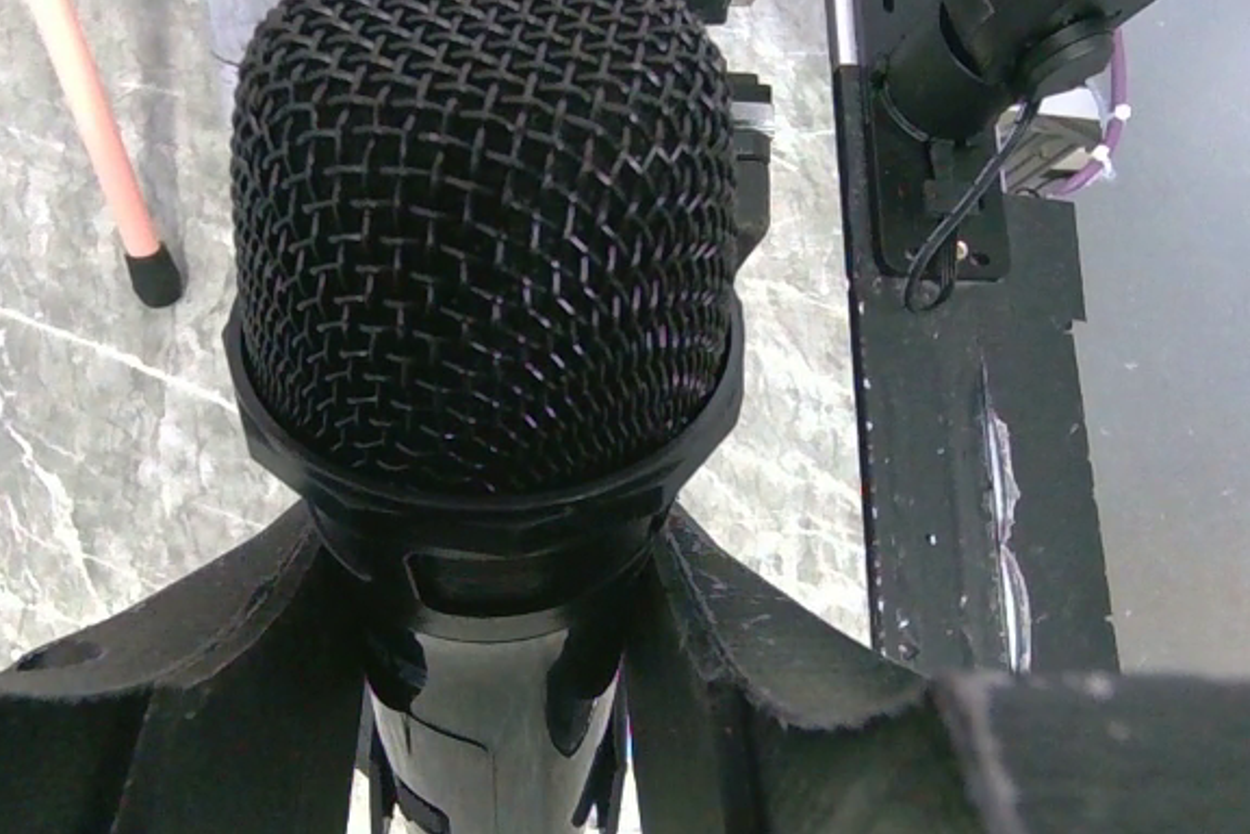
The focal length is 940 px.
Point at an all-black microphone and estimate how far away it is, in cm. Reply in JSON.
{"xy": [487, 335], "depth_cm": 7.1}
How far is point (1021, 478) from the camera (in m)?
0.447
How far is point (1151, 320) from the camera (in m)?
0.480
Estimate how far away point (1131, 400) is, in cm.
46.7
